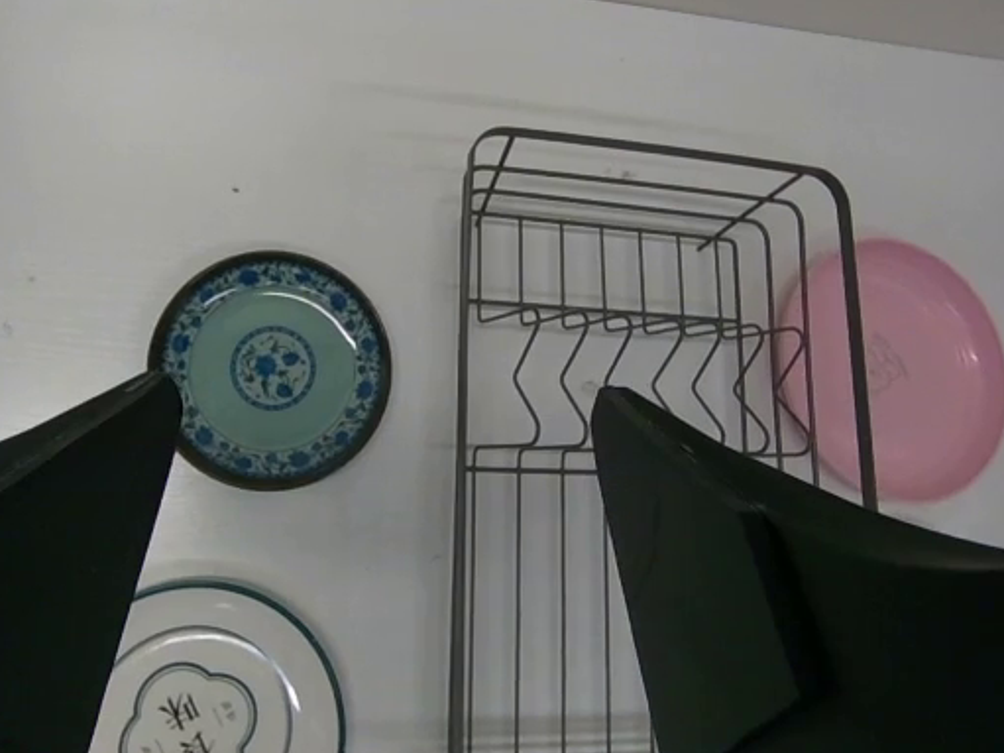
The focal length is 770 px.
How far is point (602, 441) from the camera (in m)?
0.14
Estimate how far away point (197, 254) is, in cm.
50.2
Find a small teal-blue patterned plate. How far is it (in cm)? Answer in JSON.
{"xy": [270, 343], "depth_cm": 49.8}
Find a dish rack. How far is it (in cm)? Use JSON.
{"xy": [637, 264], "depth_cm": 56.7}
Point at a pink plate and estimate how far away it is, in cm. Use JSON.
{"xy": [938, 382], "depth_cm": 59.7}
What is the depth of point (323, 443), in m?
0.49
